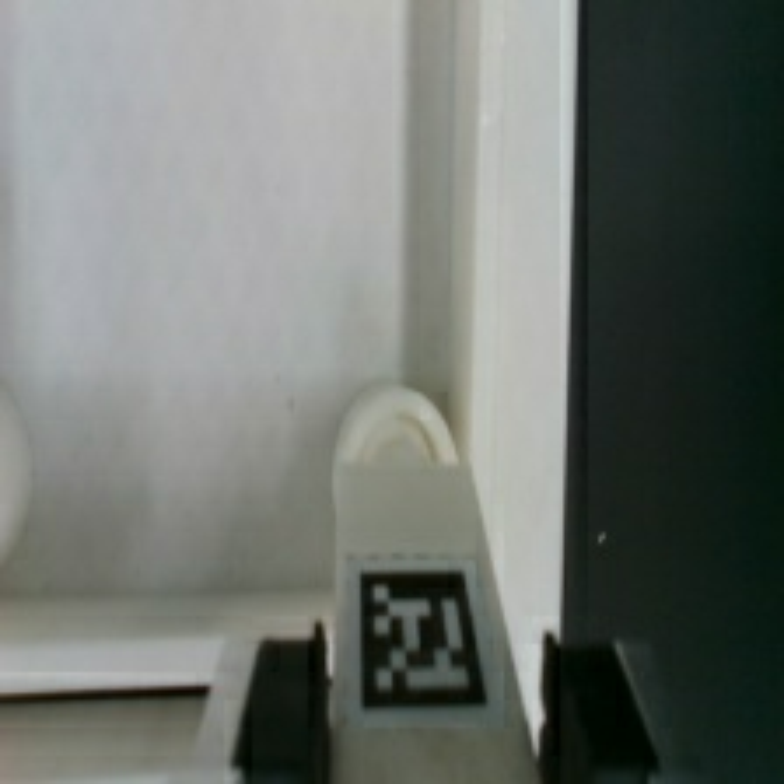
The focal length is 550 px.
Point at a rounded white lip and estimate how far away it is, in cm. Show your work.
Position in the image: (397, 435)
Opposite edges: (339, 434), (444, 422)
Apparent size = √((444 − 339)² + (434 − 422)²) = 106 px
True size ≈ 3.1 cm
Distance from the camera = focal length × true size ÷ apparent size = 550 × 3.1 ÷ 106 = 16.1 cm
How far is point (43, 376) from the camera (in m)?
0.151
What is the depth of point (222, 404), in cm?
15.9
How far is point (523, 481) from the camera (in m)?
0.148
